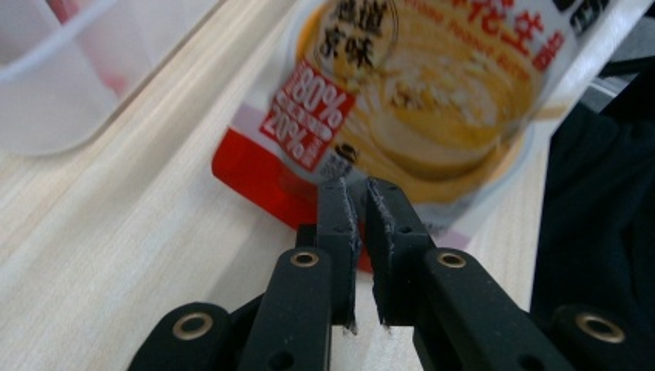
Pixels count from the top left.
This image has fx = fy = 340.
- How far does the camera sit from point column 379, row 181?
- Its depth is about 10.1 centimetres.
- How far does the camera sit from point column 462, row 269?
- Its depth is about 6.3 centimetres.
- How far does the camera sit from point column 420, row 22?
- Its depth is about 10.0 centimetres.
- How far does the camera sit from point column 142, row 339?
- Its depth is about 11.3 centimetres.
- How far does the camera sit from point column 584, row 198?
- Its depth is about 25.5 centimetres.
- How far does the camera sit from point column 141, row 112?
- Its depth is about 14.6 centimetres.
